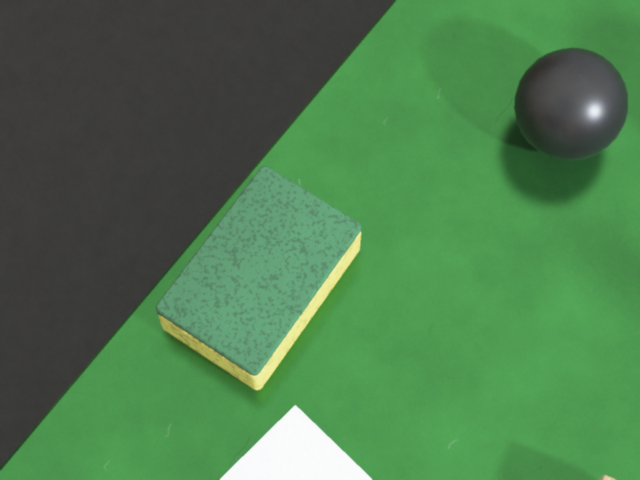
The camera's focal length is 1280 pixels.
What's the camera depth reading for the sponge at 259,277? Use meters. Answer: ~0.716 meters
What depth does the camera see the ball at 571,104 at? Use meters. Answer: ~0.727 meters
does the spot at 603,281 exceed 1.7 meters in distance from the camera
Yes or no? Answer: no
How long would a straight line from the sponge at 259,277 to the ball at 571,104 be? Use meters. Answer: ~0.203 meters
